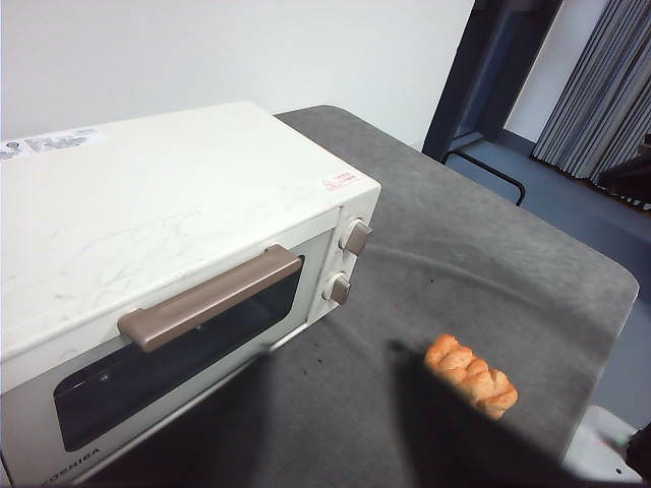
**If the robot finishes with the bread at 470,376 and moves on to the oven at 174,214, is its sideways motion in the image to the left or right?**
Left.

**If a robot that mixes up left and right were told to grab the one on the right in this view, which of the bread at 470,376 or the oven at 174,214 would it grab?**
The oven.

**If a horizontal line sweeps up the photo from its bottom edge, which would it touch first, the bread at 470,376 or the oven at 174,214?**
The bread.

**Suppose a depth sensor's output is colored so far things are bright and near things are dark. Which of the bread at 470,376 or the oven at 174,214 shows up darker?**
The oven.

